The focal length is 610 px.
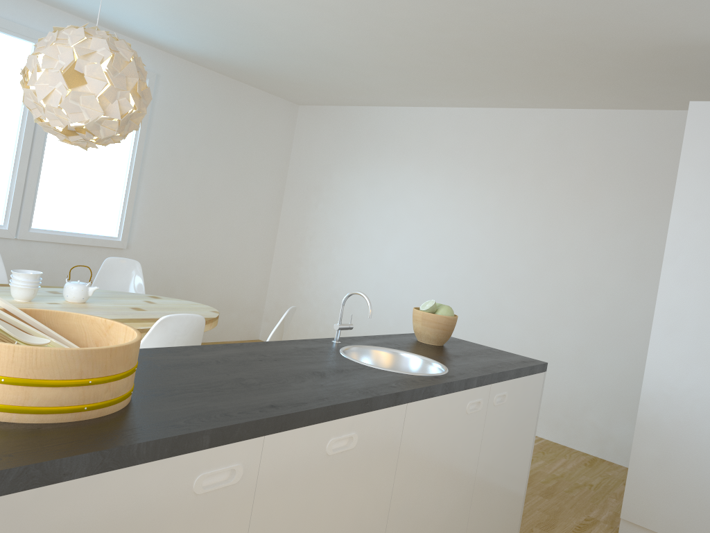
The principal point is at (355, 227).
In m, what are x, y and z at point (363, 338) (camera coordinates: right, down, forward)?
(0.04, 0.47, 2.60)

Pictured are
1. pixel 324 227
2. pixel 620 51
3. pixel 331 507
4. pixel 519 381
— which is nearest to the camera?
pixel 331 507

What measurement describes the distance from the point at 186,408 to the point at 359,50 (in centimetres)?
360

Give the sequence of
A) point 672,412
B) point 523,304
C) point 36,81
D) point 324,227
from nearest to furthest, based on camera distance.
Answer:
point 36,81, point 672,412, point 523,304, point 324,227

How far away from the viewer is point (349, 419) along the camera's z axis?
1.61 meters

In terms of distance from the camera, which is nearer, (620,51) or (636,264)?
(620,51)

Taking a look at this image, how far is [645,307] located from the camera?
4.62 m

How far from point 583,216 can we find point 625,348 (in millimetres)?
1076

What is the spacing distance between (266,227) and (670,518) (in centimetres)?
474

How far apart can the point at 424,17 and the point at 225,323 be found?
162 inches

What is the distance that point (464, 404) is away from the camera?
215 centimetres

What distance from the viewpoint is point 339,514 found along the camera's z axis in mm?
1629

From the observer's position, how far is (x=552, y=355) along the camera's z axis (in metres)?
4.99

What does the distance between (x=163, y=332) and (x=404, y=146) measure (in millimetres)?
3856

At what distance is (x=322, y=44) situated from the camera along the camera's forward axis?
14.8ft

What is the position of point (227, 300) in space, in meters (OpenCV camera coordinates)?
(-1.36, 0.77, 6.51)

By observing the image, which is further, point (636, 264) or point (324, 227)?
point (324, 227)

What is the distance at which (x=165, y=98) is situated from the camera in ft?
18.4

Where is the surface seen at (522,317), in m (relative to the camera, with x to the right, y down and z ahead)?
(1.41, 0.76, 5.18)

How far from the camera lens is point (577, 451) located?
15.6 ft

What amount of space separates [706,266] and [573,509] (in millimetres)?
1598

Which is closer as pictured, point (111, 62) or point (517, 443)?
point (517, 443)

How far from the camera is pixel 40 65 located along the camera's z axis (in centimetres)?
302
